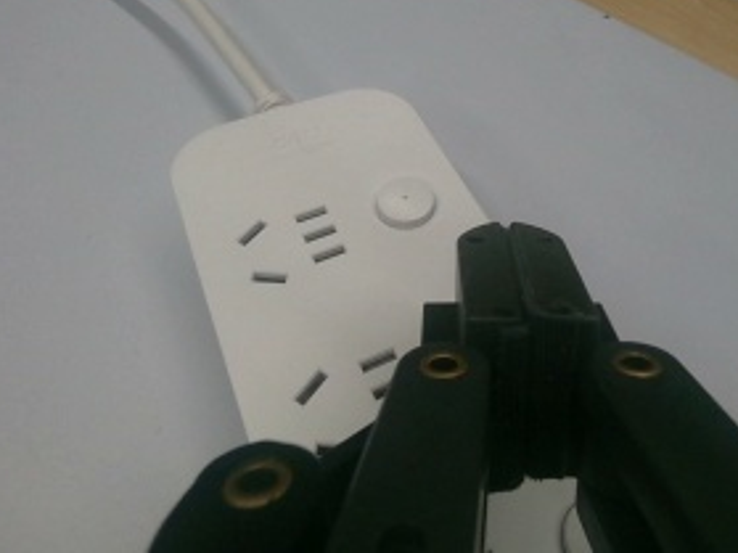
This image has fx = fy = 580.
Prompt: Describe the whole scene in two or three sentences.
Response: A white power strip with slotted sockets and a round button lies on a pale surface, with its cable running off toward the top of the view. A black gripper with brass-coloured rings at its joints reaches in from the bottom, its jaws closed together. A bit of wood-coloured surface shows in the top right corner.

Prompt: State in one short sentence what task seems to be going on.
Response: The gripper seems to be reaching toward the power strip, possibly to press its button.

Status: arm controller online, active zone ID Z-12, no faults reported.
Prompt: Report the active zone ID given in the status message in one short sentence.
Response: The active zone ID is Z-12.

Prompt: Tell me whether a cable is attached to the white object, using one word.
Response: Yes

